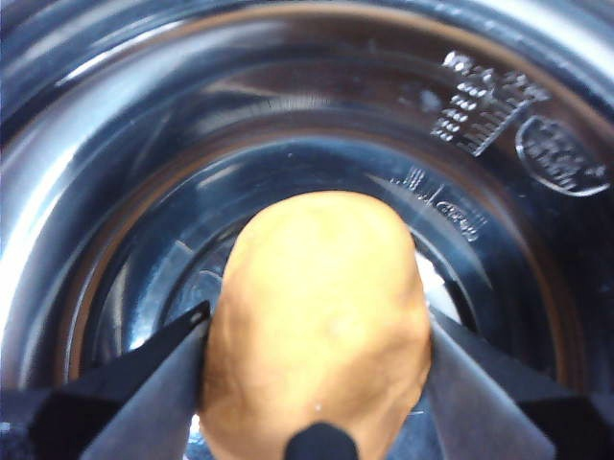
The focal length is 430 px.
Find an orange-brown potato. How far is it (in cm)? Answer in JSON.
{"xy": [320, 333], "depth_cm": 10.2}
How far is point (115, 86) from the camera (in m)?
0.12
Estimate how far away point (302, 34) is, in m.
0.12
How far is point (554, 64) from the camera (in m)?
0.10
